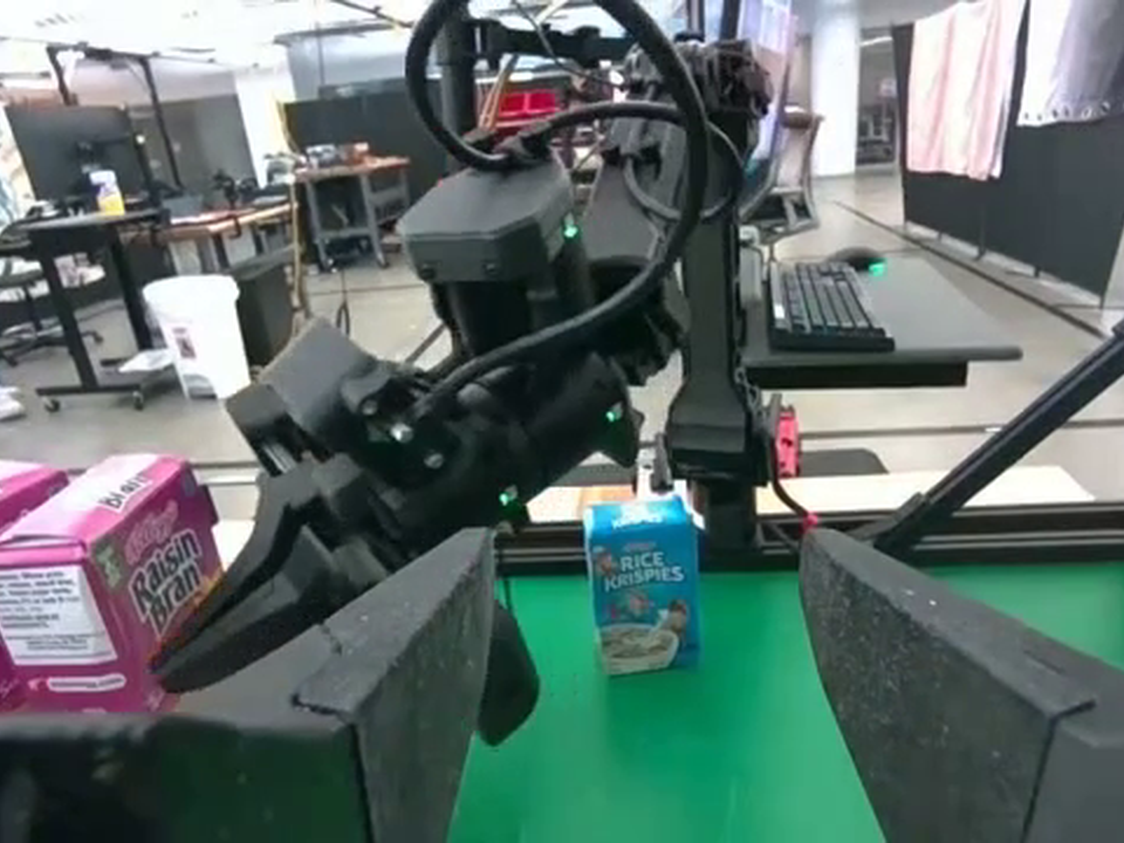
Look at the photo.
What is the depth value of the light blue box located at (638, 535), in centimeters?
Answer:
51.2 cm, roughly.
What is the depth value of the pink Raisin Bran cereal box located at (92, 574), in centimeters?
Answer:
24.8 cm, roughly.
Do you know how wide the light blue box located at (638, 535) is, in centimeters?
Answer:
7.2 cm wide.
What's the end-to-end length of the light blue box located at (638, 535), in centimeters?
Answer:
around 12.4 cm
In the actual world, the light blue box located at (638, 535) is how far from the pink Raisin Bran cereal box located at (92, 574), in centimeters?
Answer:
Somewhere around 33.2 cm.
